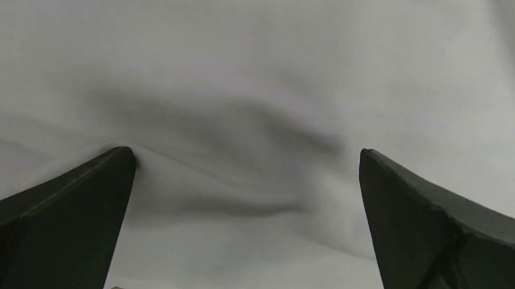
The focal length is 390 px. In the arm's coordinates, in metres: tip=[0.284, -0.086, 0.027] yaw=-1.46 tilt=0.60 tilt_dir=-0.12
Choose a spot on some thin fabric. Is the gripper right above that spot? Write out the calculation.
Thin fabric: at (251, 17)
Spot straight below the gripper: (240, 140)
Error right in the picture ~ 0.005 m
Error up in the picture ~ 0.052 m
Picture right, in the arm's axes = (cos(yaw), sin(yaw)) = (cos(-1.46), sin(-1.46)) = (0.111, -0.994)
Picture up, in the arm's axes = (-sin(yaw), cos(yaw)) = (0.994, 0.111)
Move = error right * picture right + error up * picture up = 0.005 * (0.111, -0.994) + 0.052 * (0.994, 0.111) = (0.052, 0.001) m
New position = tip + move = (0.284, -0.086) + (0.052, 0.001) = (0.336, -0.085) m
Distance to move = sqrt(0.052**2 + 0.001**2) = 0.052 m
Lined up (within 0.02 m)? 0.052 >= 0.02, so no
